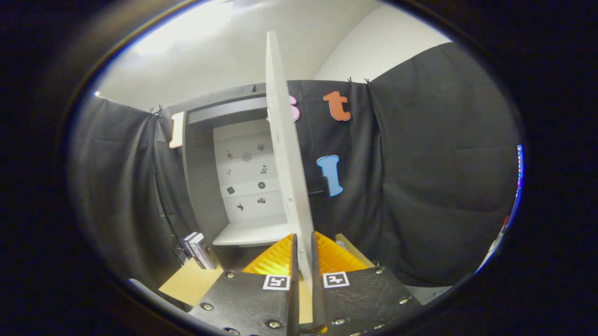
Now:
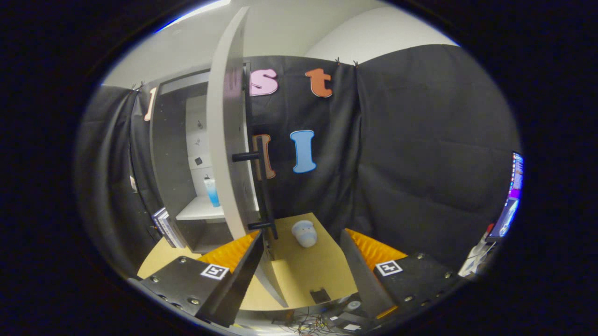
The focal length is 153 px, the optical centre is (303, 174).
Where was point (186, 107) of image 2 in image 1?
[214, 137]
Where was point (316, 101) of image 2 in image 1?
[337, 125]
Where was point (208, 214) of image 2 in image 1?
[242, 240]
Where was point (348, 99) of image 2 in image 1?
[366, 120]
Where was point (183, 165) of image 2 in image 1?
[215, 194]
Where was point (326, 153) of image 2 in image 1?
[352, 176]
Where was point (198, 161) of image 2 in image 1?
[230, 190]
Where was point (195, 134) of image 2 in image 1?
[225, 164]
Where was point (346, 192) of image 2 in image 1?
[374, 211]
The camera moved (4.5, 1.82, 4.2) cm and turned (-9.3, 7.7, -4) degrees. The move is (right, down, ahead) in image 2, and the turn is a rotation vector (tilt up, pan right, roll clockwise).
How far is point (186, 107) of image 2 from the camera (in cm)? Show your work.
In image 1: (214, 137)
Lens distortion: too large to triangulate
Estimated depth: about 53.9 cm
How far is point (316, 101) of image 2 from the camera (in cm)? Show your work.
In image 1: (337, 125)
Lens distortion: too large to triangulate
Estimated depth: about 84.2 cm
